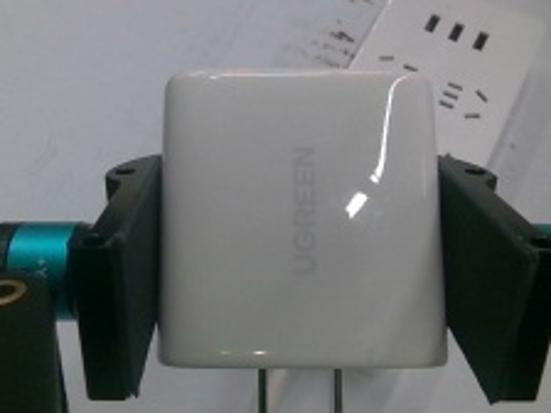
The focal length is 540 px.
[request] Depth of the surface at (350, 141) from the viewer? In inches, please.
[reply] Depth: 3.6 inches.
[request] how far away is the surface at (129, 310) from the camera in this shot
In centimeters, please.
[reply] Roughly 7.8 centimeters from the viewpoint.
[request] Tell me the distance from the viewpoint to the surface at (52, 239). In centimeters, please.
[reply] The depth is 8.5 centimeters.
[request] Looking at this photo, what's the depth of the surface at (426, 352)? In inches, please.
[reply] Roughly 3.6 inches from the viewpoint.
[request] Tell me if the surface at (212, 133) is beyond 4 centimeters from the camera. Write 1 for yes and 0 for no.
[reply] 1
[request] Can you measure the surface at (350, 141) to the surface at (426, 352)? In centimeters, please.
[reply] approx 3.7 centimeters
